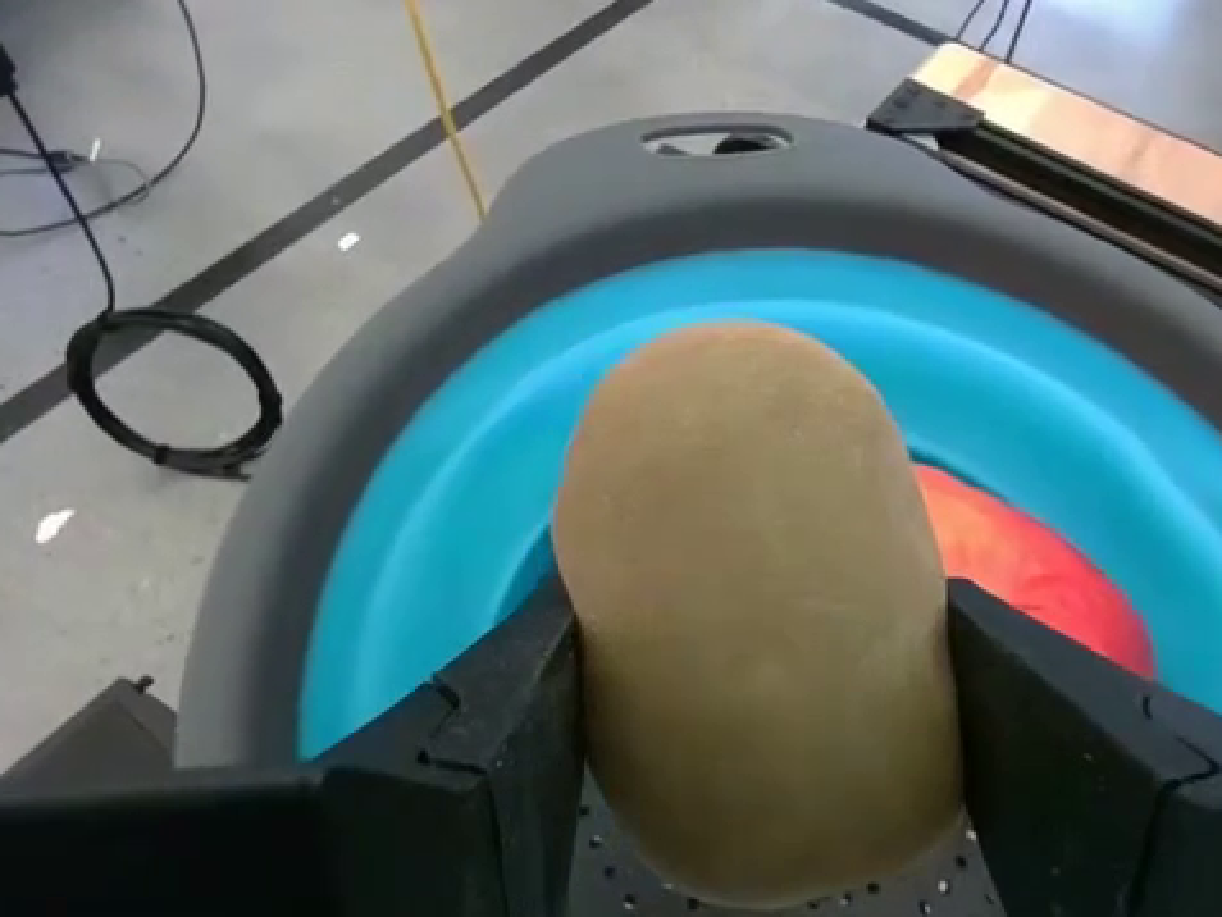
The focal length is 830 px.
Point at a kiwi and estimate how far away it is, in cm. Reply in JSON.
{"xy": [754, 610], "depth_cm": 8.9}
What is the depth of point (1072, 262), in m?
0.17
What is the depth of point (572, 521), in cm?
9.8
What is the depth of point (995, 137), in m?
0.56
